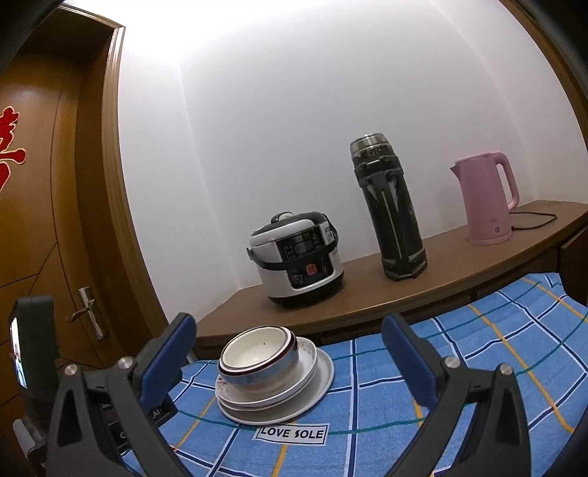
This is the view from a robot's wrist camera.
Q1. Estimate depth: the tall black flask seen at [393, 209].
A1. It's roughly 42 cm from the lens.

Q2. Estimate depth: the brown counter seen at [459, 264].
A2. It's roughly 39 cm from the lens.

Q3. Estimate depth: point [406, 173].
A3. It's roughly 68 cm from the lens.

